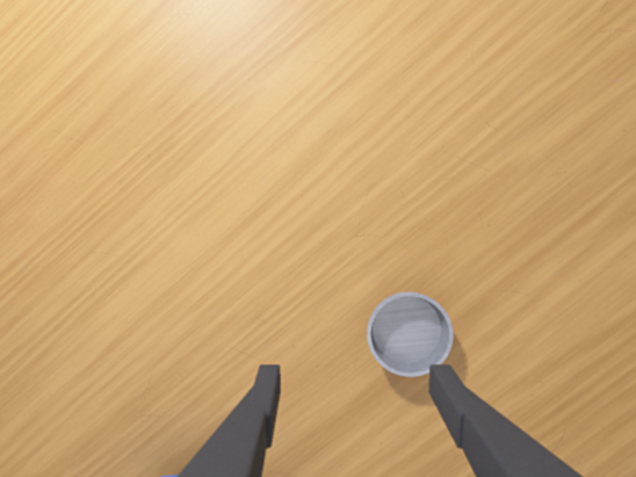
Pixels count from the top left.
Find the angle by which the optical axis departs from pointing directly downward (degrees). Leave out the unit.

5

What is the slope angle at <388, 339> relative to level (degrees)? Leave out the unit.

0

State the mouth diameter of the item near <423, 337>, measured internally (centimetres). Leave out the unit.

4

